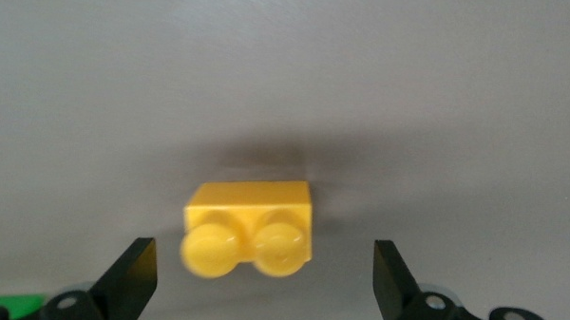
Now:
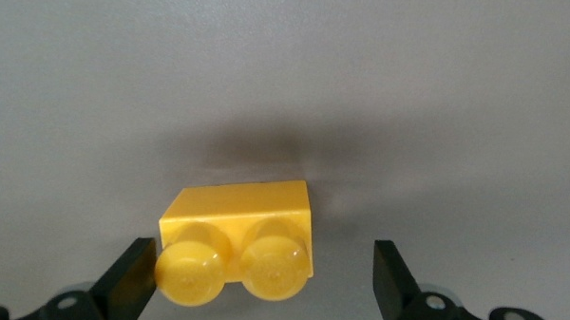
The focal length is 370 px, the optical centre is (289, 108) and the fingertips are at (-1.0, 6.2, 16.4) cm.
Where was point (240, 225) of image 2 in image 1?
[252, 214]
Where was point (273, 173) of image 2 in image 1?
[280, 173]
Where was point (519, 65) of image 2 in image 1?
[505, 89]
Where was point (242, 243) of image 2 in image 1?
[254, 228]
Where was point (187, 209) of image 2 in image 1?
[208, 199]
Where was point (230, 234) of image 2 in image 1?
[243, 220]
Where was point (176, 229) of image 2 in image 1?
[198, 215]
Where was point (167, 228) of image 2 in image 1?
[191, 214]
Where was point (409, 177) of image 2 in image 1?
[403, 182]
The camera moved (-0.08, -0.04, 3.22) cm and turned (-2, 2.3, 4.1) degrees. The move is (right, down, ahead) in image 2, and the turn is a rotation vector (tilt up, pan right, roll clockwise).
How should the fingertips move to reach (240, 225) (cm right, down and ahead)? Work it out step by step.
In image 1: (252, 214)
Lens distortion: small
Without the rotation = (252, 214) rotated by (2, -2.3, -4.1) degrees = (245, 203)
Disparity in y = 203 - 225 = -22 px
Pixels from centre = 203 - 108 = 95 px
Depth = (focal length · move down - pixels from centre · move ahead) / disparity = (370 · (-0.04) - 95 · 3.22) / (-22) = (-14.8 - 305.9) / (-22) = -320.7 / (-22) = 14.6 cm
Right of the camera = (x - centre x) · depth / focal length = (240 - 289) · 14.6 / 370 = -1.9 cm
Down from the camera = (y - centre y) · depth / focal length = (225 - 108) · 14.6 / 370 = 4.6 cm
Offset = (right, down, depth) - fingertips = (-1.9, 4.6, 14.6) - (-1.0, 6.2, 16.4) = (-0.9, -1.6, -1.8) cm
If I closed now, would that point be between the fingertips? maybe
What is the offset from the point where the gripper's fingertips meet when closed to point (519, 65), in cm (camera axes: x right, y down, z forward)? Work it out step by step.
In image 1: (505, 89)
Lens distortion: small
Without the rotation = (505, 89) rotated by (2, -2.3, -4.1) degrees = (484, 62)
Disparity in x = 484 - 519 = -35 px
Pixels from centre = 484 - 289 = 195 px
Depth = (focal length · move right - pixels from centre · move ahead) / disparity = (370 · (-0.08) - 195 · 3.22) / (-35) = (-29.6 - 627.9) / (-35) = -657.5 / (-35) = 18.8 cm
Right of the camera = (x - centre x) · depth / focal length = (519 - 289) · 18.8 / 370 = 11.7 cm
Down from the camera = (y - centre y) · depth / focal length = (65 - 108) · 18.8 / 370 = -2.2 cm
Offset = (right, down, depth) - fingertips = (11.7, -2.2, 18.8) - (-1.0, 6.2, 16.4) = (12.7, -8.4, 2.4) cm
If I closed now, would that point be between the fingertips? no
